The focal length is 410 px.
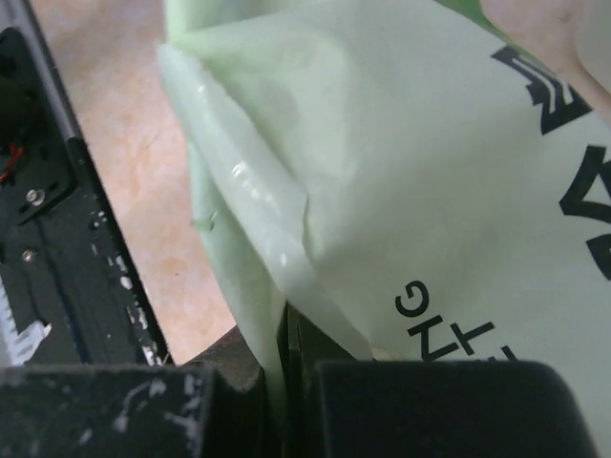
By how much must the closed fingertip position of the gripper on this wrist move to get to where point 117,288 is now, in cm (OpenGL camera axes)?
(-14.0, -2.5, -16.9)

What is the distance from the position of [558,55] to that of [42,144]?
402 millimetres

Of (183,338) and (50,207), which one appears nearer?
(183,338)

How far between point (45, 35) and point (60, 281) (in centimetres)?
24.7

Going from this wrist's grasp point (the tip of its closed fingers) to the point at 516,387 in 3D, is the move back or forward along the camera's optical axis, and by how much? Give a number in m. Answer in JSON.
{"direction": "back", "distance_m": 0.115}

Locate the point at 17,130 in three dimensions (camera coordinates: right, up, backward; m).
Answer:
(-0.253, 0.087, -0.357)

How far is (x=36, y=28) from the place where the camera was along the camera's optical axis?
0.406 metres

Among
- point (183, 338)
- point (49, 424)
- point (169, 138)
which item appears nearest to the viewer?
point (49, 424)

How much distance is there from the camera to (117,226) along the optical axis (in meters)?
0.334

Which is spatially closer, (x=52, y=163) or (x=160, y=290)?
(x=160, y=290)

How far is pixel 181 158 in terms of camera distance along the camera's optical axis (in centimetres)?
32.3

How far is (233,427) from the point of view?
0.038 meters

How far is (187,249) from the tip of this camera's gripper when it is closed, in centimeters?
17.8

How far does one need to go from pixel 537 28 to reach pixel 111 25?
347mm

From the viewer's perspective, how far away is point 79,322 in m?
0.321

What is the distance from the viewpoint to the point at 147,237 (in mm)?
320

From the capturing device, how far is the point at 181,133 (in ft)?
1.073

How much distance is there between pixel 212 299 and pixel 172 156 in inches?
4.66

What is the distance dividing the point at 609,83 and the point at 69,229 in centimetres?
39.3

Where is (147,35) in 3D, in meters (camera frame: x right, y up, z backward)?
(-0.138, 0.168, -0.357)

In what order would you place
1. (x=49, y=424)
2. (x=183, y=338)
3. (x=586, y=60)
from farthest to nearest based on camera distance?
(x=183, y=338) → (x=586, y=60) → (x=49, y=424)

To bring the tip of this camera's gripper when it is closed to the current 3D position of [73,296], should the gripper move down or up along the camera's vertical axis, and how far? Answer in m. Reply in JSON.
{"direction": "down", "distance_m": 0.033}

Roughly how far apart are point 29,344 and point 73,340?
0.147ft

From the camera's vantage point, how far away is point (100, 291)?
322 millimetres

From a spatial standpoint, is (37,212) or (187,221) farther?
(37,212)

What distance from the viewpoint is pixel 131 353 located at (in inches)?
11.96

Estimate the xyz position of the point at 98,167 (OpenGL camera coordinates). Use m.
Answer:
(-0.175, 0.052, -0.347)
